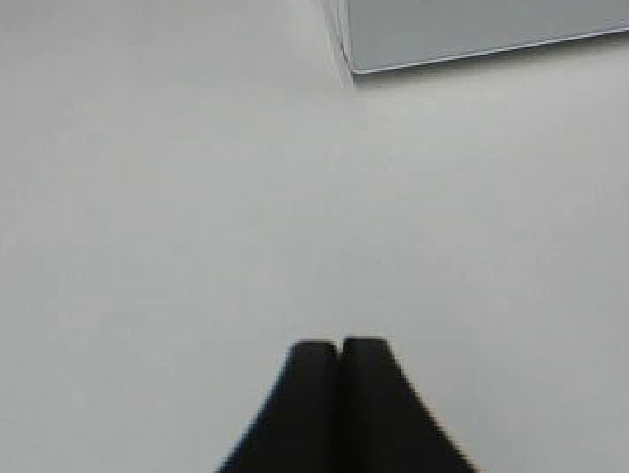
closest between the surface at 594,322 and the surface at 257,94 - the surface at 594,322
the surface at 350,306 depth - 44.8 centimetres
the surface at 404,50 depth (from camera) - 52.9 centimetres
